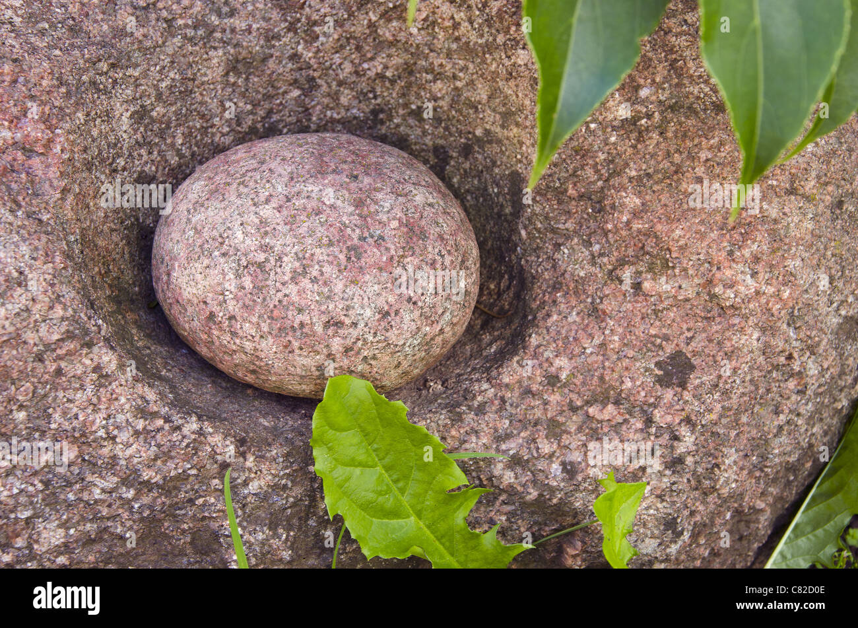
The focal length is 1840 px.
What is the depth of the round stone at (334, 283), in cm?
89.1
